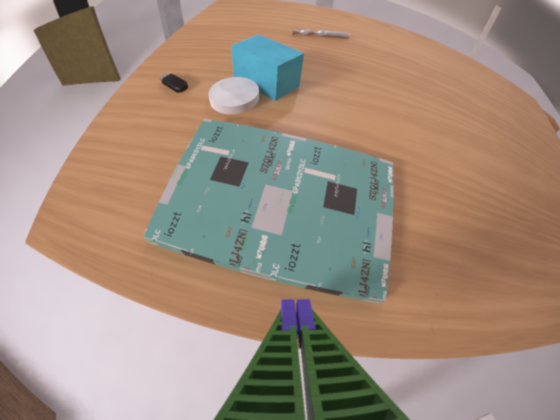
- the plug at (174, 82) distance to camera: 26.1 centimeters
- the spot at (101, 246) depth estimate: 18.0 centimeters
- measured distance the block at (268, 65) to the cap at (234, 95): 4.9 centimeters
